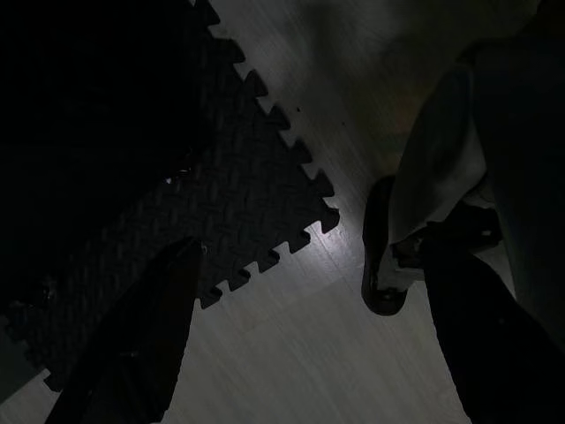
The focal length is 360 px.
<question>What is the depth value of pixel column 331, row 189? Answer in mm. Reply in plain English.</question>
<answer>I'd estimate 544 millimeters.</answer>
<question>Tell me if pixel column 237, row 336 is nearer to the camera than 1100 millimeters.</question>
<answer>yes</answer>
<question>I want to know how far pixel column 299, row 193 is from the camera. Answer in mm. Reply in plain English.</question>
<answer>544 millimeters or so.</answer>
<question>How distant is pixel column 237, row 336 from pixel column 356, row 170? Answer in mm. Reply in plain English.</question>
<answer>Close to 334 millimeters.</answer>
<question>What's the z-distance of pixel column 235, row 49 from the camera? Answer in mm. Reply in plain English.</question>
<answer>The depth is 531 millimeters.</answer>
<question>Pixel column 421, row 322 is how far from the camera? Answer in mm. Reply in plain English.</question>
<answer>Around 560 millimeters.</answer>
